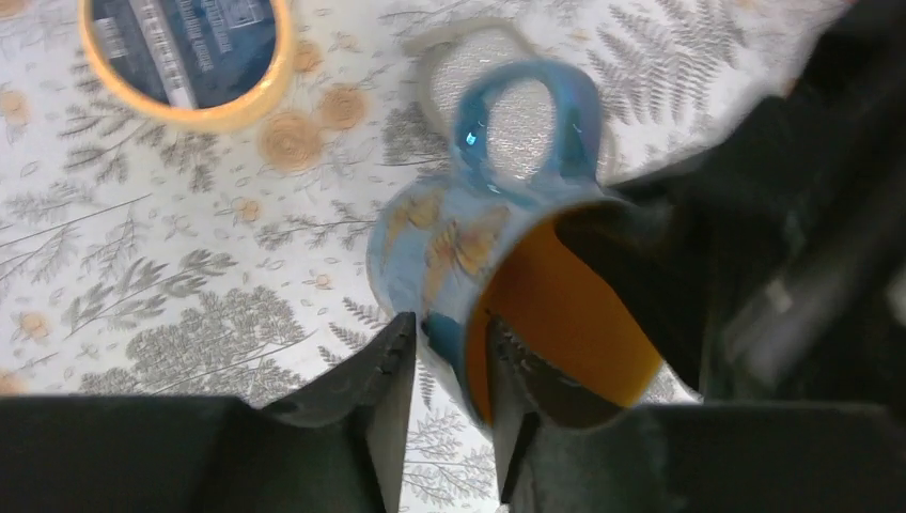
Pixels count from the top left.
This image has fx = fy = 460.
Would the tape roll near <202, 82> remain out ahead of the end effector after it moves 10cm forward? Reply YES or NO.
YES
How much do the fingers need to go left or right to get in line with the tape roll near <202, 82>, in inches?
left: 5.4in
